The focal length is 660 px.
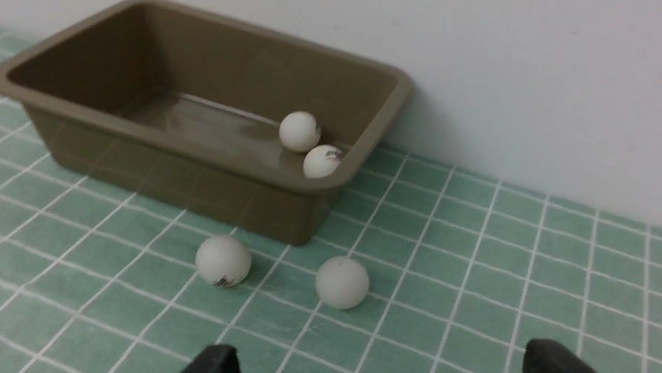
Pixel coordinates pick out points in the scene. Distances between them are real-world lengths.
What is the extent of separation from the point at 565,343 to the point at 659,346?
7.7 cm

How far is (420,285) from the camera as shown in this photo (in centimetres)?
53.2

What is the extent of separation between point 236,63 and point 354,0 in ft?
0.46

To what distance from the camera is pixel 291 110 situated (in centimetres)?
68.7

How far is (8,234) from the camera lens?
53.0 centimetres

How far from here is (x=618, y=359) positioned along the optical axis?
48.9 centimetres

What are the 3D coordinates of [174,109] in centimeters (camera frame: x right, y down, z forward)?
(-16.0, -7.9, 70.0)

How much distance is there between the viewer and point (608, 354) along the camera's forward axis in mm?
492

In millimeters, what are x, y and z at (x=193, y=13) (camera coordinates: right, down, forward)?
(-135, -171, 677)

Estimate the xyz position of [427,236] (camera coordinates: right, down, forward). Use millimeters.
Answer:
(86, 44, 582)

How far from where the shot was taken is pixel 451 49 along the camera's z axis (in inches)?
24.00

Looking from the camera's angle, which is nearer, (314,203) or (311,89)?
(314,203)

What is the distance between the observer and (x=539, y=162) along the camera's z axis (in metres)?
0.64

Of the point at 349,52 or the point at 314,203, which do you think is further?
the point at 349,52

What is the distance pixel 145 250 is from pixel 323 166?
166mm

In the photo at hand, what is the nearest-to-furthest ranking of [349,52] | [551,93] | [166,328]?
1. [166,328]
2. [551,93]
3. [349,52]

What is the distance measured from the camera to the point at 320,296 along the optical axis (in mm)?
493

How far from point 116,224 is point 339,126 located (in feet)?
0.78

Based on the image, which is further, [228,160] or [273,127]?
[273,127]

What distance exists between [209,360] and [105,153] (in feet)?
1.59

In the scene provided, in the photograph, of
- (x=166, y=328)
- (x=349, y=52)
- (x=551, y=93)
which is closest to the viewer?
(x=166, y=328)

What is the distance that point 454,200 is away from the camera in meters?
0.63

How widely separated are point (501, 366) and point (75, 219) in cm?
35.6
